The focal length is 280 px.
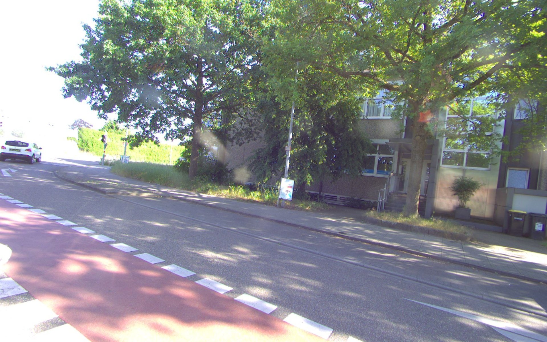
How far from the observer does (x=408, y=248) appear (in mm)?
7340

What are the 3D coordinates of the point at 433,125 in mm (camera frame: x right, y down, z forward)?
(3520, -1127, 6236)

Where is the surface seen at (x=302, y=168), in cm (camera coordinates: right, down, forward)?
(141, -48, 1413)

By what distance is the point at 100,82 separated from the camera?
12643mm

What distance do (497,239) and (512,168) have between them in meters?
7.84

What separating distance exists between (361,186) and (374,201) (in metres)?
1.32

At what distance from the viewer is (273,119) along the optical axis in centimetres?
1374

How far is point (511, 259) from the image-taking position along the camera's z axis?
7.36 m

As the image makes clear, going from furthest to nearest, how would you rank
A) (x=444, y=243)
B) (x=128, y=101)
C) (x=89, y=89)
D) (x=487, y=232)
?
(x=128, y=101)
(x=89, y=89)
(x=487, y=232)
(x=444, y=243)

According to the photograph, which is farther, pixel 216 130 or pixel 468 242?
pixel 216 130

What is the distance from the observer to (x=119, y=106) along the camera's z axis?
15.5 meters

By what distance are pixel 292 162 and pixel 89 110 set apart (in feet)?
41.2

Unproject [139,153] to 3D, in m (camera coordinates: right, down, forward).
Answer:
(-34.26, -6.20, 71.00)

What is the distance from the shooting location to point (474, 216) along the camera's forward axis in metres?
15.8

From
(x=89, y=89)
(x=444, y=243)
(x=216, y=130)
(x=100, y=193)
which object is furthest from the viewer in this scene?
(x=216, y=130)

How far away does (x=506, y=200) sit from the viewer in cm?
1260

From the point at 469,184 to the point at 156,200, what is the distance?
14.7 metres

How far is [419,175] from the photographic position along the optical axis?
34.0 ft

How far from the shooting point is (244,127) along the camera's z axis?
70.7ft

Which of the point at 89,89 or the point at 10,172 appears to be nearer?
the point at 89,89

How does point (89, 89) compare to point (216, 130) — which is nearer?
point (89, 89)

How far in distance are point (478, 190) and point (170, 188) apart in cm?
1686

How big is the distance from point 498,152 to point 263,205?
35.8 ft
